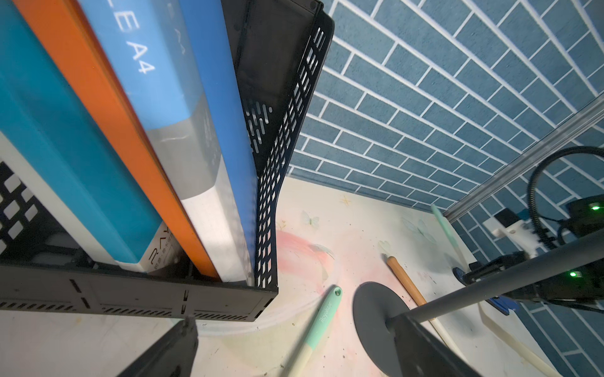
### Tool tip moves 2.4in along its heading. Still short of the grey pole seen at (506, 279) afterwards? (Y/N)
Y

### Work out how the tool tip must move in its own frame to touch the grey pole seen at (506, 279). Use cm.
right by 22.0cm, down by 7.8cm, forward by 9.9cm

